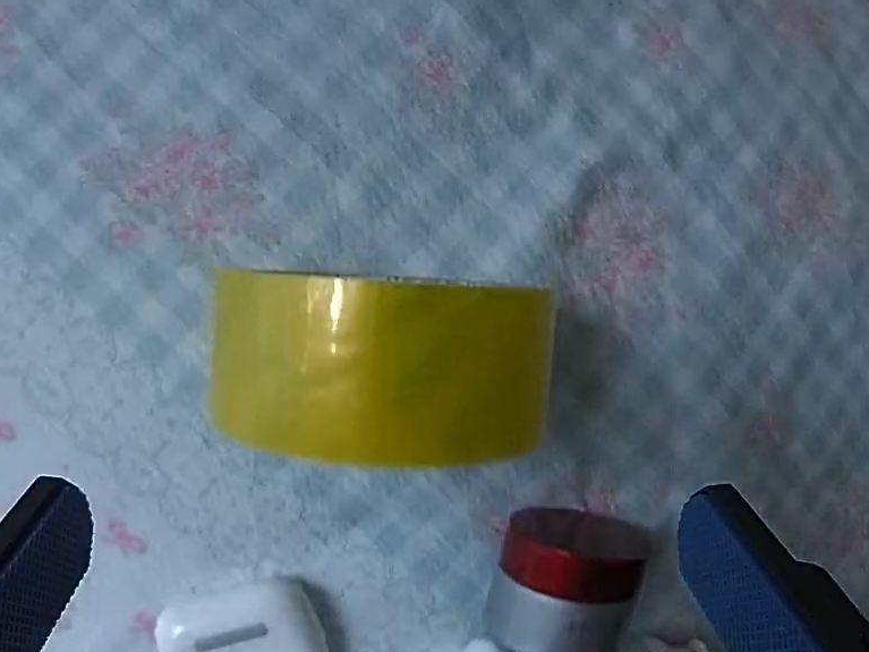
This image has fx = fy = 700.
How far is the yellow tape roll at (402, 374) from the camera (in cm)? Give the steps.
Real size ~ 4.2 cm
Edges: (375, 465), (386, 280)
Size in pixels = sqrt((386 - 375)**2 + (465 - 280)**2) = 185 px
Distance = focal length * real size / size in pixels = 700 * 4.2 / 185 = 15.9 cm
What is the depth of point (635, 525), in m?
0.254
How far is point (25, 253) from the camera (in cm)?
22.1
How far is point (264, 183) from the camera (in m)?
0.234
